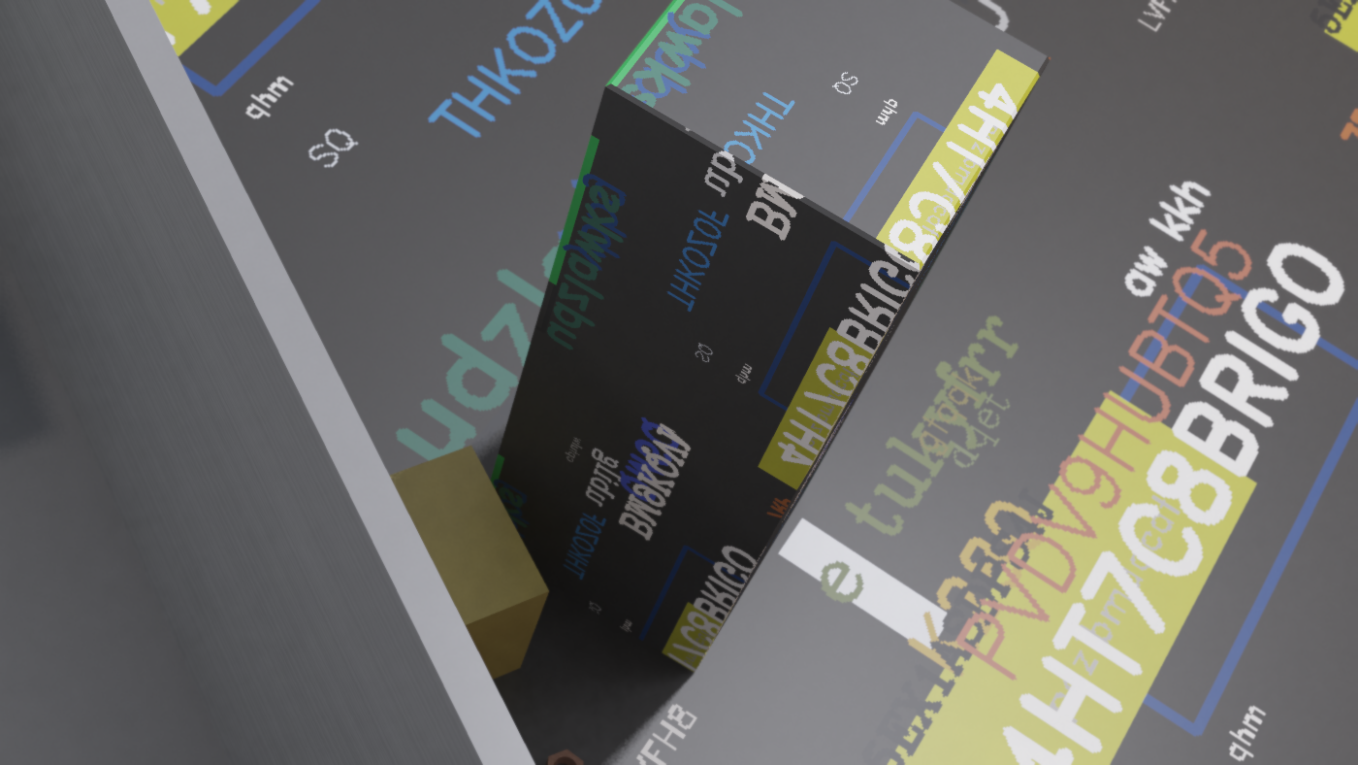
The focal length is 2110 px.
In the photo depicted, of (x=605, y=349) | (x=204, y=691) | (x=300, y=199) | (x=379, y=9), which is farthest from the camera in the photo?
(x=379, y=9)

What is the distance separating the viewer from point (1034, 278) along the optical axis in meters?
0.696

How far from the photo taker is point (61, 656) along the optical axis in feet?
1.829

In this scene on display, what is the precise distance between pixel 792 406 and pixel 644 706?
5.68 inches

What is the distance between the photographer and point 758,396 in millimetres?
482

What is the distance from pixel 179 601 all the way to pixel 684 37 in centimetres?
20.8

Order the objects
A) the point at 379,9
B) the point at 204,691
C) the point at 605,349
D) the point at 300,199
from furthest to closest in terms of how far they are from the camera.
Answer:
the point at 379,9
the point at 300,199
the point at 204,691
the point at 605,349

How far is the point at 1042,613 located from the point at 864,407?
0.274 feet

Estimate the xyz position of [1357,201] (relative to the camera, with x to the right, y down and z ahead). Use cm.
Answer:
(24.0, -6.4, 74.4)

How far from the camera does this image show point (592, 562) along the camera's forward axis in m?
0.579

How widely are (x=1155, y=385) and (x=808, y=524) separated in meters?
0.134

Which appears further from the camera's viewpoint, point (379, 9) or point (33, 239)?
point (379, 9)

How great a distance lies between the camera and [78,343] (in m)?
0.551

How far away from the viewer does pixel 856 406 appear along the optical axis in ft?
2.149

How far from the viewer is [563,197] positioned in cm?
67.2

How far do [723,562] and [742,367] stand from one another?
0.084 m

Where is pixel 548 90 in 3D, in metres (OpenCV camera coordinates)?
(-0.043, -0.096, 0.692)

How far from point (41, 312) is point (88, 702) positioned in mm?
112

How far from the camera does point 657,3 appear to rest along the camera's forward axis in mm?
721

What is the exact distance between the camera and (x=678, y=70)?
17.08 inches

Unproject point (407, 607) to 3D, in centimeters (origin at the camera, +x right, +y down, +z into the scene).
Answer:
(-4.5, 3.7, 35.0)

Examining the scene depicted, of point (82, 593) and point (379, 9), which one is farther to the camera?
point (379, 9)
